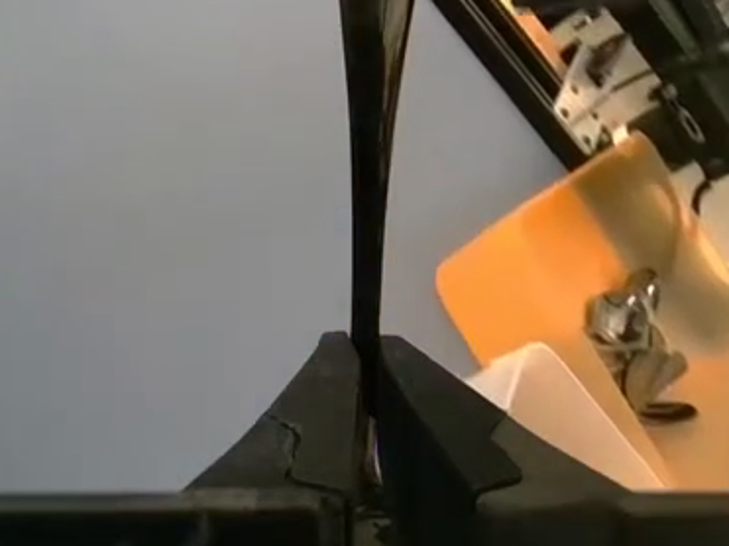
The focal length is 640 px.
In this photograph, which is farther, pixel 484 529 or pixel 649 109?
pixel 649 109

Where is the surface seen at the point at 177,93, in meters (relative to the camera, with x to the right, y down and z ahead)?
(-0.089, -0.085, 0.293)

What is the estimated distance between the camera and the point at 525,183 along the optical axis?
1.612 ft

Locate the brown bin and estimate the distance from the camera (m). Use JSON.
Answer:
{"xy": [696, 264], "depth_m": 0.519}

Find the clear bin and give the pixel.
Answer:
(559, 409)

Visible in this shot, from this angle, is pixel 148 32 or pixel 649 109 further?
pixel 649 109

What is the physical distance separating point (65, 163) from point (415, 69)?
28.3 cm

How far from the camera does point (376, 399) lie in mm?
91

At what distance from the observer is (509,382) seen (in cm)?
26.1

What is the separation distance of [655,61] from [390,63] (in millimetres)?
496

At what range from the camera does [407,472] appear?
0.265 feet

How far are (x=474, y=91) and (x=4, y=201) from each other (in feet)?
1.22

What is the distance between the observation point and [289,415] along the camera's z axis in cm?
7.4

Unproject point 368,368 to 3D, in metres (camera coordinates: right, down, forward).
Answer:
(0.000, 0.014, 0.093)

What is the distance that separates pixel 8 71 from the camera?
0.780ft

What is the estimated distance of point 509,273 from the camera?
1.091 feet

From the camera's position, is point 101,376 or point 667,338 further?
point 667,338

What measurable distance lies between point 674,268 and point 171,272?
42.0 cm

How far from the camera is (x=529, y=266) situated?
1.068ft
